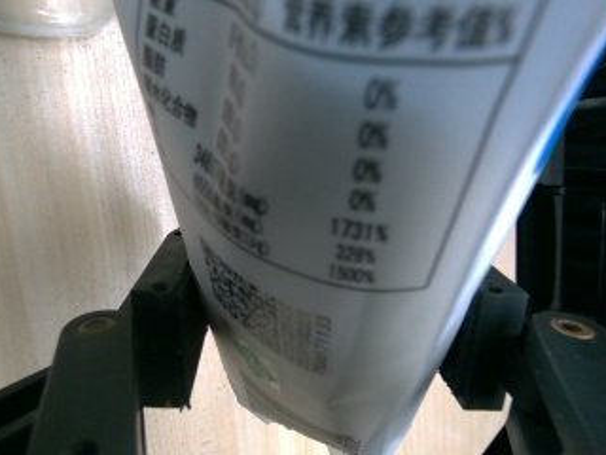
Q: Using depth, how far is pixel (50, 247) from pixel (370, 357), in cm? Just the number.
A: 12.7
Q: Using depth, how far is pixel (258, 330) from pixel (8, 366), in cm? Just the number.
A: 11.8
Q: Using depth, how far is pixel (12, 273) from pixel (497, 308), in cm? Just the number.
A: 14.5
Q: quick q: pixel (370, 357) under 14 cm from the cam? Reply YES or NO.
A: YES
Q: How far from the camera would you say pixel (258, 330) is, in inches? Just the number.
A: 2.7
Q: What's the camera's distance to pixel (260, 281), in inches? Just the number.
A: 2.4
